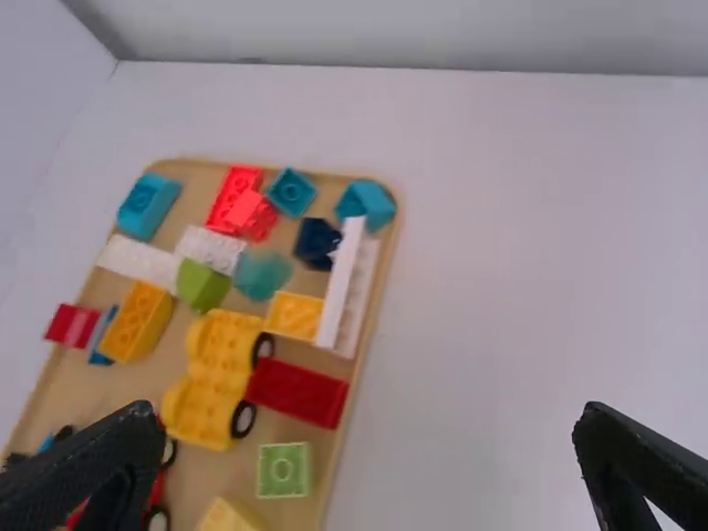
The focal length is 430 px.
In the approach direction, what's the distance between the fingertips and the blocks (cm)? Write numbers in words.
Sixteen centimetres.

Sideways move to line up with the blocks, please. In cm, please. Write numbers in words.
Five centimetres to the left.

